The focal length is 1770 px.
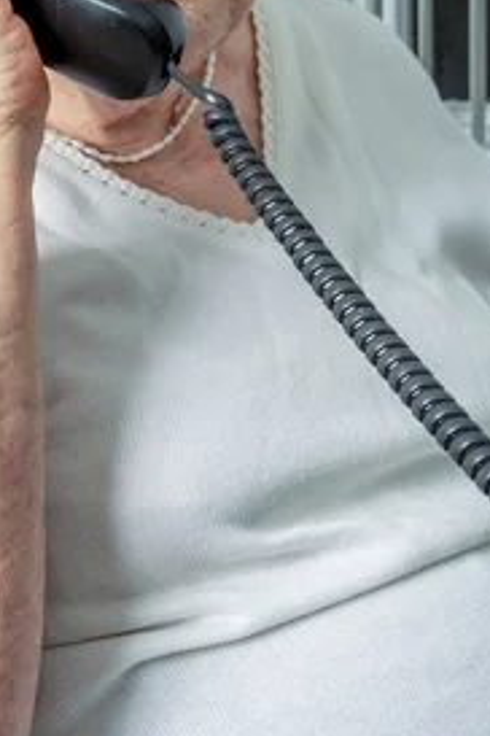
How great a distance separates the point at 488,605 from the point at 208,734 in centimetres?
18

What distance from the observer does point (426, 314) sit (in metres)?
1.11

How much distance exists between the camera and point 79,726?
0.91 meters

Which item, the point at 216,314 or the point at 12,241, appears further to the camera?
the point at 216,314

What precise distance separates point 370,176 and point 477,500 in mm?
249

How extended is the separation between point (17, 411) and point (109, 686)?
17cm

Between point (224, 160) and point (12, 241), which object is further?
point (224, 160)

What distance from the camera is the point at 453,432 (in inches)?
35.7

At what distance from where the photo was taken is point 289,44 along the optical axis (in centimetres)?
122

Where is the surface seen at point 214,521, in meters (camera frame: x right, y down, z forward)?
(-0.02, 0.08, 0.94)

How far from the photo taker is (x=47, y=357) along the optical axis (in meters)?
0.92

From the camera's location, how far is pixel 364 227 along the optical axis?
1132mm

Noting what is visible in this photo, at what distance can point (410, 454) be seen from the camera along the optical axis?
1032 mm

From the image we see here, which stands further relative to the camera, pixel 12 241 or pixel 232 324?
pixel 232 324

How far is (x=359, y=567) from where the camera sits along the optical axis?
3.18ft

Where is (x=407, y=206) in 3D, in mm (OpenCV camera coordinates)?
(108, -107, 1171)

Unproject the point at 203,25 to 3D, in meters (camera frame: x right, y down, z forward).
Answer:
(-0.02, -0.19, 0.99)

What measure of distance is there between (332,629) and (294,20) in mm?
489

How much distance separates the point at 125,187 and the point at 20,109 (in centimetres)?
20

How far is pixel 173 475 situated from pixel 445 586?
17 centimetres

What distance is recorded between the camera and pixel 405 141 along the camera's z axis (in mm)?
1225
